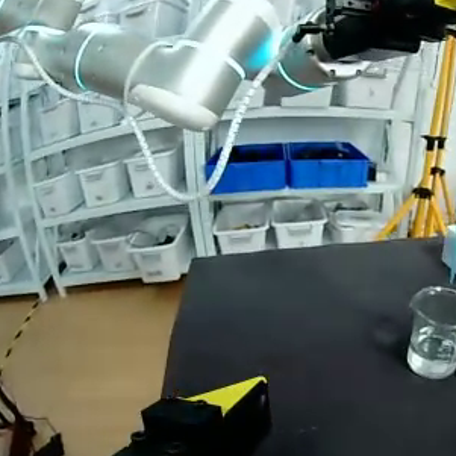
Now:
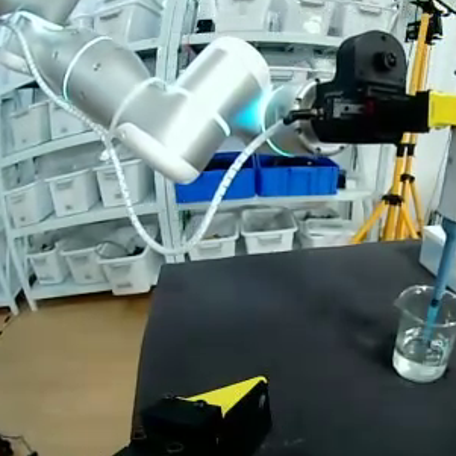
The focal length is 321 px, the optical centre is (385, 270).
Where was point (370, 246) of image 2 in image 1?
[395, 243]
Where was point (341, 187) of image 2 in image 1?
[371, 179]
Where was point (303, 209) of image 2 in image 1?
[334, 201]
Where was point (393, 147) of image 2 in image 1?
[422, 141]
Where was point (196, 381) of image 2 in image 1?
[217, 371]
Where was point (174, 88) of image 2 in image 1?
moved
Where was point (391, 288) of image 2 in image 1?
[411, 286]
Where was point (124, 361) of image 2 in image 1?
[152, 347]
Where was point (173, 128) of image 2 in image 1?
moved
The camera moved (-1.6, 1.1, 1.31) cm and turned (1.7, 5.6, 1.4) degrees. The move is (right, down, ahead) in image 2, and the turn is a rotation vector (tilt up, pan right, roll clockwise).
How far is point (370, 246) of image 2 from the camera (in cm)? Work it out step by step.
Same point in image 1: (395, 243)
Lens distortion: small
Without the rotation = (395, 243) rotated by (-1.7, -5.6, -1.4) degrees = (363, 253)
Shift in x = 363 - 370 = -7 px, too small to triangulate
Depth by eye ≈ 58.9 cm
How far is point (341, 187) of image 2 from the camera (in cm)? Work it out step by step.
Same point in image 1: (371, 179)
Lens distortion: small
Without the rotation = (371, 179) rotated by (-1.7, -5.6, -1.4) degrees = (337, 189)
Shift in x = 337 - 341 = -4 px, too small to triangulate
Depth by eye ≈ 176.0 cm
